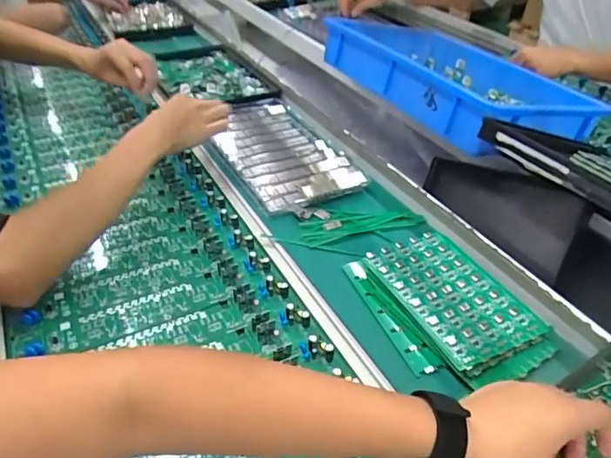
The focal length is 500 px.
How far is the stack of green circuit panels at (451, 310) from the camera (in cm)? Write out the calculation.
Opposite edges: (379, 250), (528, 375)
Real size: about 20.3 cm
Size in the image = sqrt((528 - 379)^2 + (375 - 250)^2) = 194 px
Depth = focal length * real size / size in the image = 500 * 20.3 / 194 = 52.3 cm
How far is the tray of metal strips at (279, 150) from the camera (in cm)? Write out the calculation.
Opposite edges: (237, 106), (329, 197)
Real size: about 20.1 cm
Size in the image = sqrt((329 - 237)^2 + (197 - 106)^2) = 129 px
Depth = focal length * real size / size in the image = 500 * 20.1 / 129 = 77.9 cm
